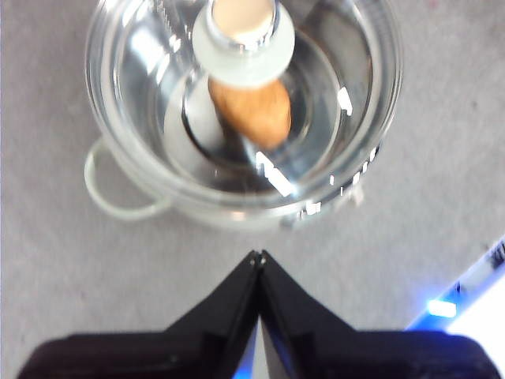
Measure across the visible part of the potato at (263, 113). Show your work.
True size ≈ 6.9 cm
Opposite edges: (220, 114), (291, 113)
Size in the image = √((291 - 220)² + (114 - 113)²) = 71 px
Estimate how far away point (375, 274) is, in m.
0.395
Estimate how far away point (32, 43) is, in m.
0.437
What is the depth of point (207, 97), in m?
0.371
